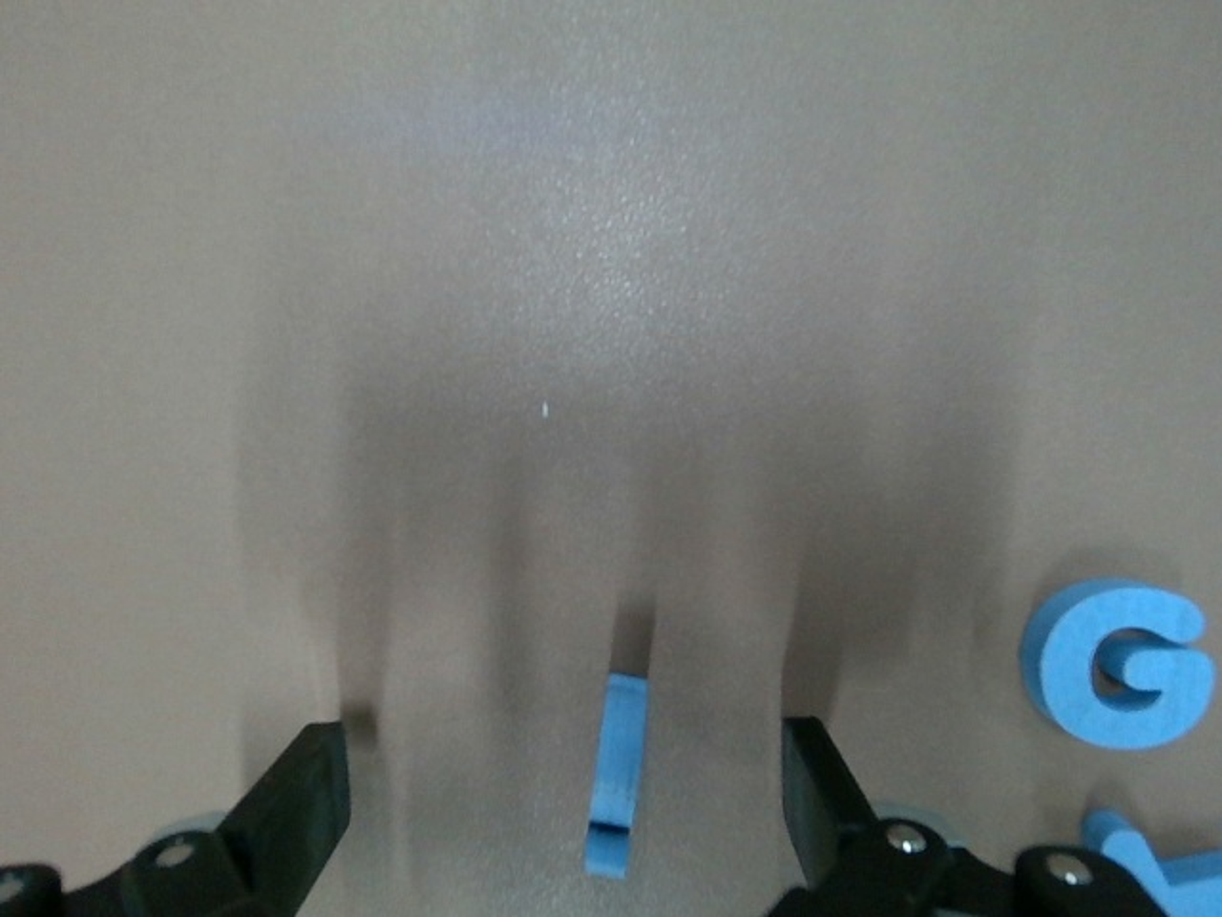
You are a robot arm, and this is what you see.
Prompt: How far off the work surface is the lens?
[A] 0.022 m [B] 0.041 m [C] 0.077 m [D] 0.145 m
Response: [D] 0.145 m

